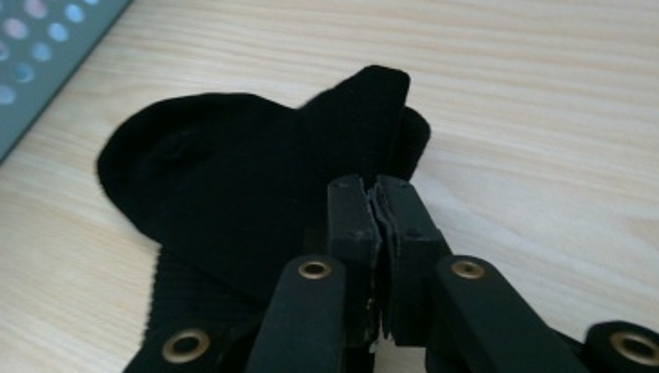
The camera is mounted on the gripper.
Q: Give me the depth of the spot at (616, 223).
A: Roughly 14.8 centimeters from the viewpoint.
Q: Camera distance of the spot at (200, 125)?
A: The spot at (200, 125) sits about 18.9 centimeters away.
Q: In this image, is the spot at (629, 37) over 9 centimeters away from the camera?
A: yes
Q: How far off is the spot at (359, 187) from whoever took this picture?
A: Around 10.6 centimeters.
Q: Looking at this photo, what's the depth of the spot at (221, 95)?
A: Estimated at 19.1 centimeters.
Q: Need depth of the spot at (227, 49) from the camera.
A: Somewhere near 22.1 centimeters.
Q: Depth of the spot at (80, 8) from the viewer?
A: Roughly 22.1 centimeters.
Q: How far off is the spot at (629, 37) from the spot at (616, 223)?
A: Estimated: 9.8 centimeters.
